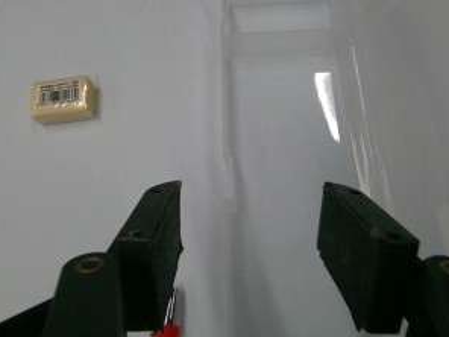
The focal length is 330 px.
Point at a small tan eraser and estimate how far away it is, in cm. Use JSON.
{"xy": [62, 96], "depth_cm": 18.6}
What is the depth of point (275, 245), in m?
0.166
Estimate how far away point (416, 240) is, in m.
0.068
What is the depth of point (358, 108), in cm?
18.6
